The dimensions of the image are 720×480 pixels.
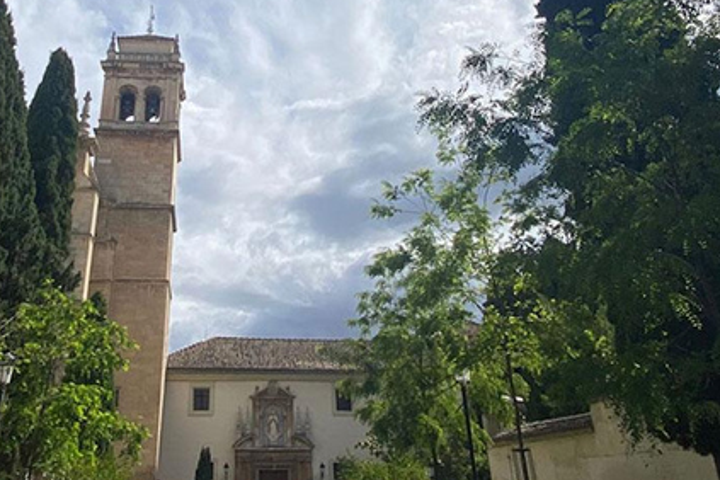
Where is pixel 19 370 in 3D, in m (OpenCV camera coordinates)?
(-7.18, 2.75, 11.59)

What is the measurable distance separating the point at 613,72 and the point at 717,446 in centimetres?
554

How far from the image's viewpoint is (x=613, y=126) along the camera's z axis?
25.1 feet

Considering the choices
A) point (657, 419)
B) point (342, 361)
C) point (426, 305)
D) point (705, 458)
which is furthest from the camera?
point (342, 361)

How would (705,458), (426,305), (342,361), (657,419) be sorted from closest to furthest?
1. (657,419)
2. (705,458)
3. (426,305)
4. (342,361)

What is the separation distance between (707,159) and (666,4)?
2442 mm

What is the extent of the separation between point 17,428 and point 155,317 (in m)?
15.1

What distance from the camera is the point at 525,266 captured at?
27.0 feet

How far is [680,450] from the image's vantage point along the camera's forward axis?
11.3 m

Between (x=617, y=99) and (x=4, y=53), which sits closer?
(x=617, y=99)

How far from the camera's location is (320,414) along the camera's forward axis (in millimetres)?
29786

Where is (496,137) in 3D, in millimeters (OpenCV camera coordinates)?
(1957, -1541, 9740)

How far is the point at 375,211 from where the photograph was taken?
1717cm

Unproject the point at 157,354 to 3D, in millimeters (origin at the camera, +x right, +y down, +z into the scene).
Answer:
(-9100, 5154, 25673)

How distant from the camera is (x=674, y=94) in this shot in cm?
730

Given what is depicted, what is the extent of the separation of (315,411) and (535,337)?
18657 millimetres

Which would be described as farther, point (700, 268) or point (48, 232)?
point (48, 232)

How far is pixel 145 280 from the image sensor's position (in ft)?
87.9

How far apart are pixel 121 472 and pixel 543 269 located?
504 inches

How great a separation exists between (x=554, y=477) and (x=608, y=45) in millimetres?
10713

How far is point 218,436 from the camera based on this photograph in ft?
92.4

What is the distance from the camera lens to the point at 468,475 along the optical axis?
23.2 meters

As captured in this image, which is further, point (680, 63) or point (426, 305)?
point (426, 305)
